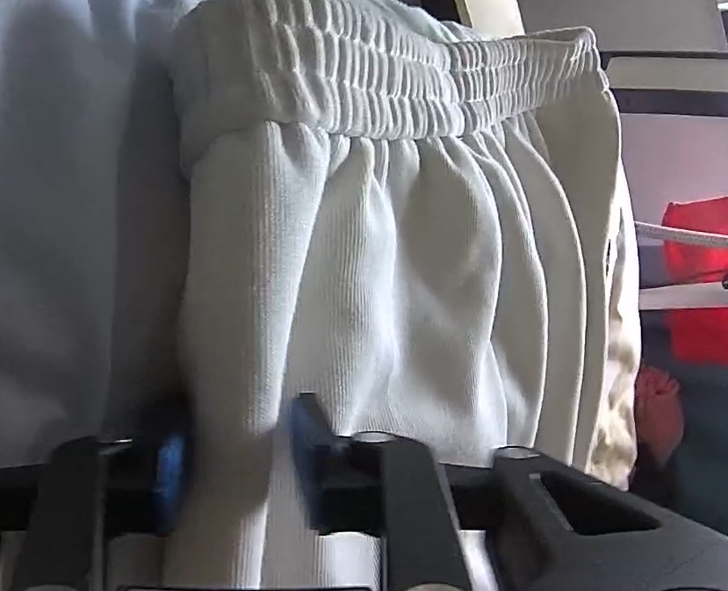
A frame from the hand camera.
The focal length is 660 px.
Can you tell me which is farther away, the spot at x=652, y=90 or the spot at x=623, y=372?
spot at x=652, y=90

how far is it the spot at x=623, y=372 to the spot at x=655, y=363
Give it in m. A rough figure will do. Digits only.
1.0

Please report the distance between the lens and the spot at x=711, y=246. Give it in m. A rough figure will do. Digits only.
1.2

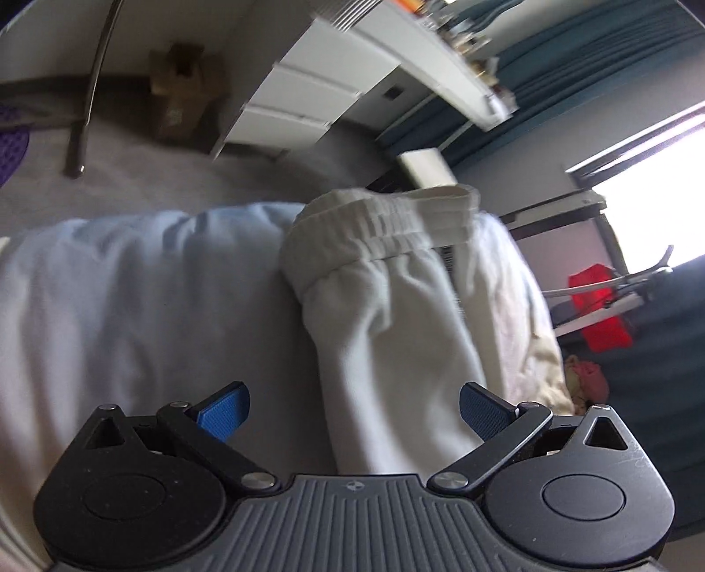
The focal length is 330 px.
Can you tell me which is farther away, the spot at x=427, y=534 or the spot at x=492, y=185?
spot at x=492, y=185

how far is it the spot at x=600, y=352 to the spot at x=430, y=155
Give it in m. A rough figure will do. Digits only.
1.3

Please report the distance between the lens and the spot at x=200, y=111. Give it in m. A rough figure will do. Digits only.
0.9

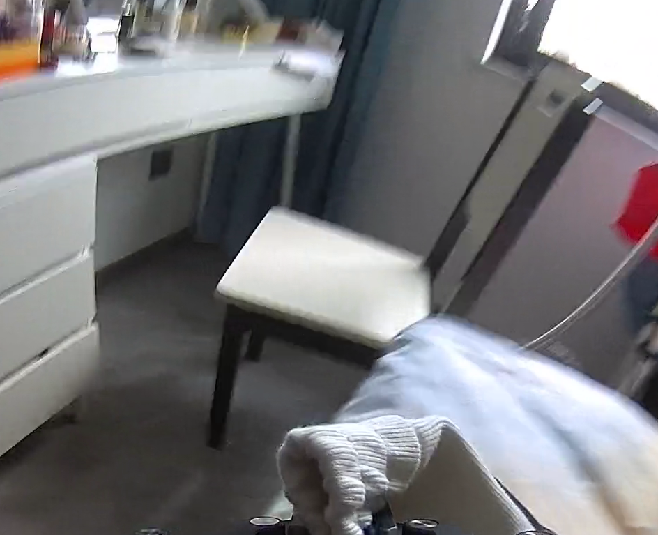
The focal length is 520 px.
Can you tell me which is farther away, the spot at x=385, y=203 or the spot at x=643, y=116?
spot at x=385, y=203

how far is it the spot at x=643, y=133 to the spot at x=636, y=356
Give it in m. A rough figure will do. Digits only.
0.7

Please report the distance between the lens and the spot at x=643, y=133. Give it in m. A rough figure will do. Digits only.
1.3

